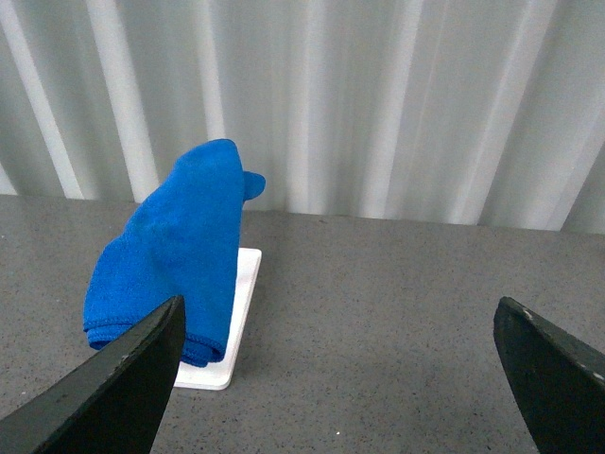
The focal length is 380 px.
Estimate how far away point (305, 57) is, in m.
0.56
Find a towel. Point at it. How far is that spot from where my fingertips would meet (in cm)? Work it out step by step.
Where the fingertips would meet: at (335, 312), depth ≈ 10.2 cm
Towel: at (174, 255), depth ≈ 33.1 cm
Forward = object depth − fingertip depth = 33.1 − 10.2 = 22.9 cm
Right of the fingertips ≈ -12.1 cm
Down from the fingertips ≈ -0.1 cm
Distance = √(forward² + right² + down²) = √(22.9² + (-12.1)² + (-0.1)²) = 25.9 cm
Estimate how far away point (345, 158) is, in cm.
65.9
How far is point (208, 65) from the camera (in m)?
0.57
